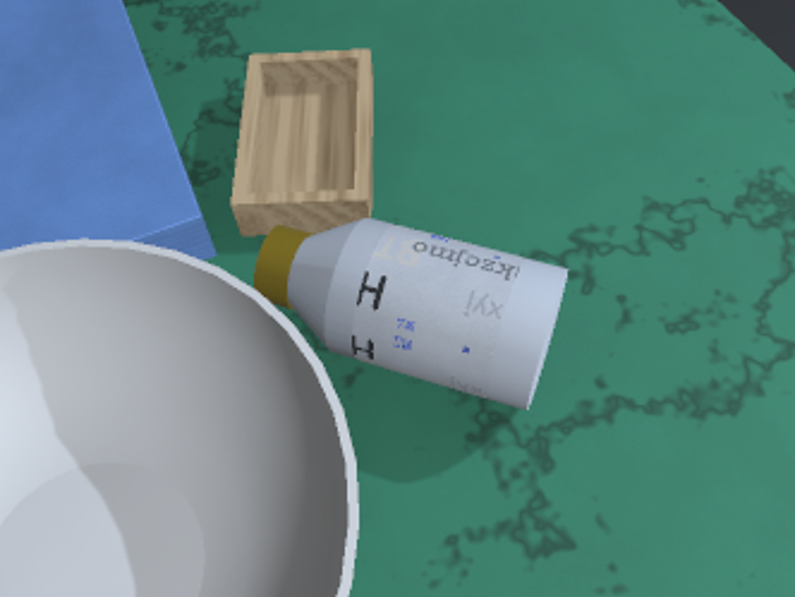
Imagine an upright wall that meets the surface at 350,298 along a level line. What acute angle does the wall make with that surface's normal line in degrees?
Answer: 40 degrees.
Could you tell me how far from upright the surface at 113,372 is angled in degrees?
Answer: 49 degrees.
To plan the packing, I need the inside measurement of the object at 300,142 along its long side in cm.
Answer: 7.7 cm.
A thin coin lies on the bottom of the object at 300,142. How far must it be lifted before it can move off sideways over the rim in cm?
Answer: 1.6 cm.
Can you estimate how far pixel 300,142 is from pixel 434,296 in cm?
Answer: 13.5 cm.
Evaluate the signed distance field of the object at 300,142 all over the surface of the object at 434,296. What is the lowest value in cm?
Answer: 1.9 cm.
